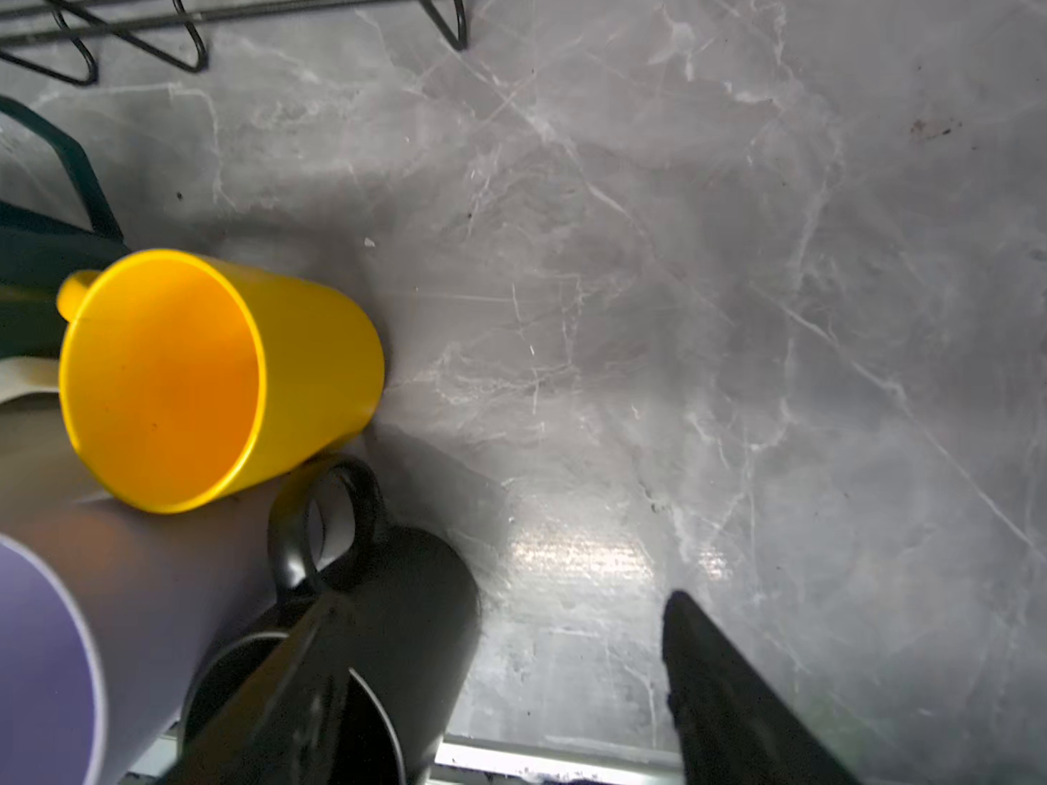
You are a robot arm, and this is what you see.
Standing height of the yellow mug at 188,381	97 mm.
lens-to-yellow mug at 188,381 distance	212 mm.
